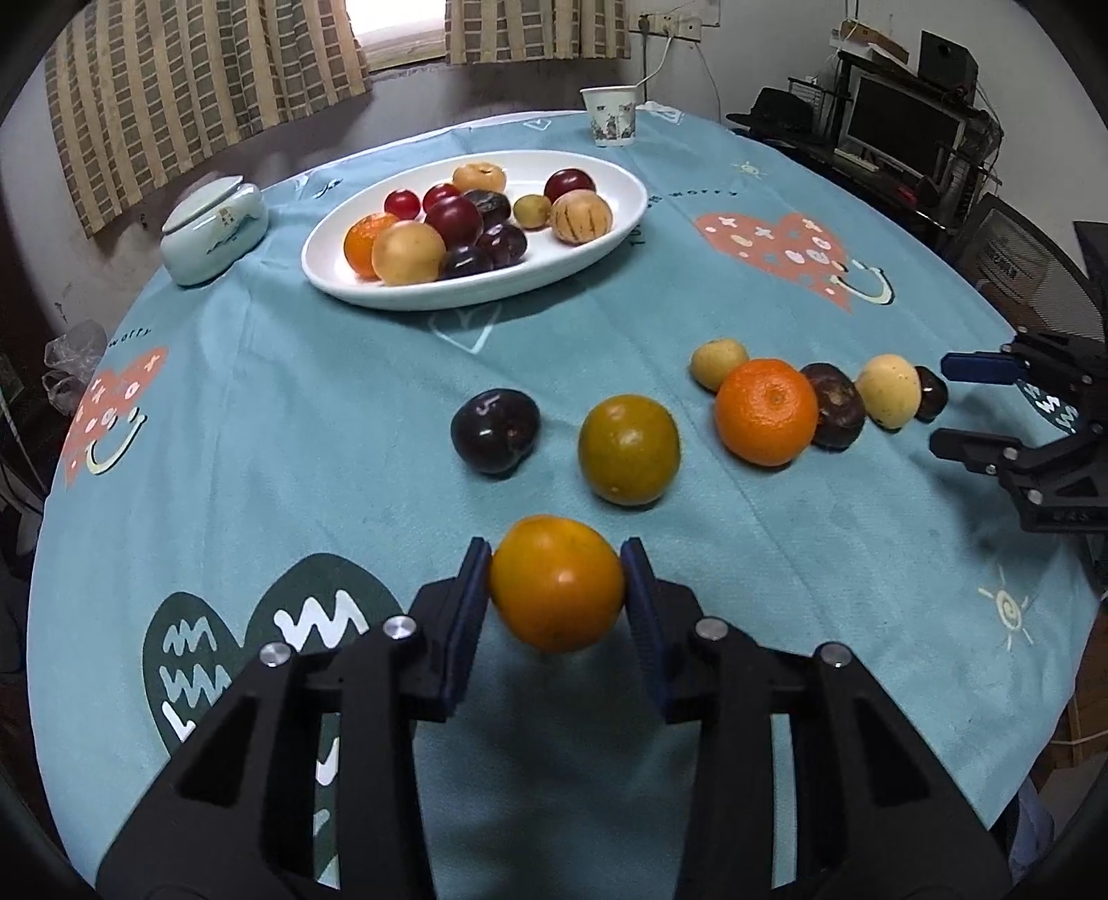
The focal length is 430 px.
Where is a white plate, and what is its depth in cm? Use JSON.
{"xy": [548, 260], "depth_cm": 20.1}
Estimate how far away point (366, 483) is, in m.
0.166
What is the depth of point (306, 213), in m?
0.360
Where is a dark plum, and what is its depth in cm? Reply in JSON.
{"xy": [494, 429], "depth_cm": 15.6}
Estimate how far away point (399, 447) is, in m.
0.176
